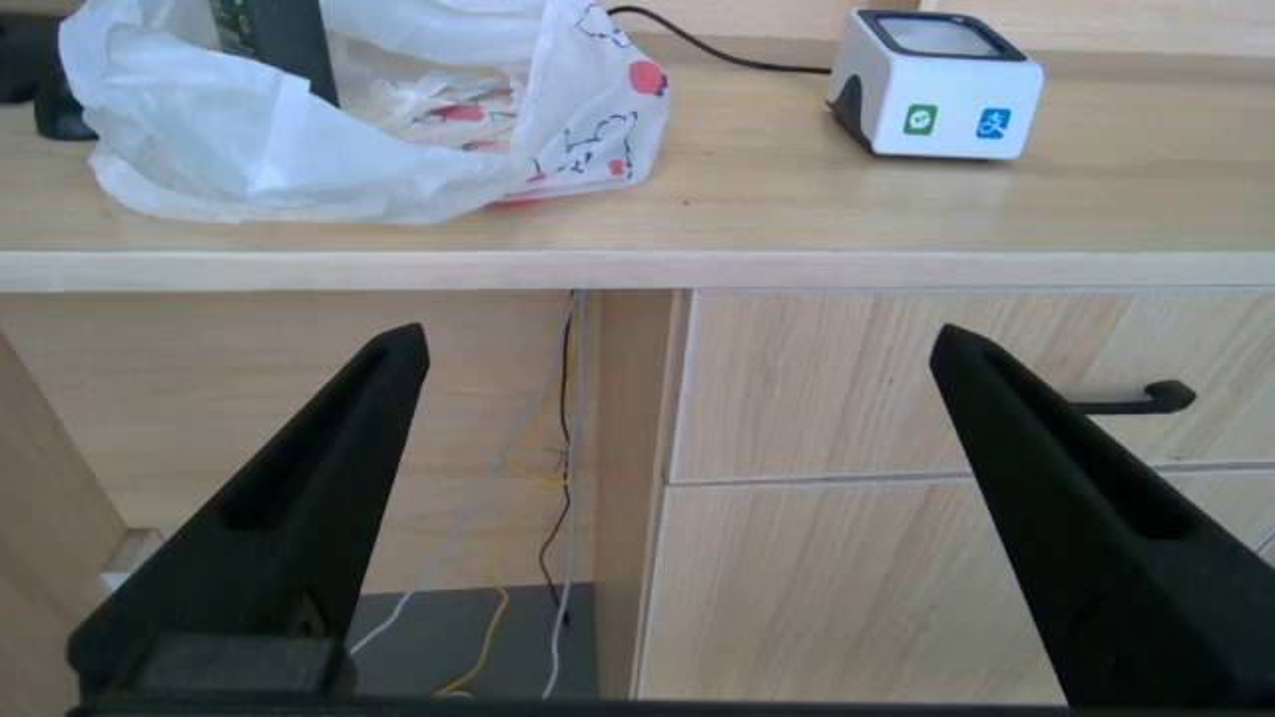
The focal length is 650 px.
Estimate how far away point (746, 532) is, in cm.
42.0
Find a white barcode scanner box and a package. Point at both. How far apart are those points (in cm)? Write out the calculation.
White barcode scanner box: at (937, 86), depth ~ 37.5 cm
Package: at (409, 162), depth ~ 22.8 cm
Offset across the image ~ 27.2 cm
Depth offset = 37.5 - 22.8 = 14.7 cm
Distance = sqrt(offset across the image**2 + depth offset**2) = sqrt(27.2**2 + 14.7**2) = 30.9 cm
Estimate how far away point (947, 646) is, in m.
0.535
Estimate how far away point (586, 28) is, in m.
0.395
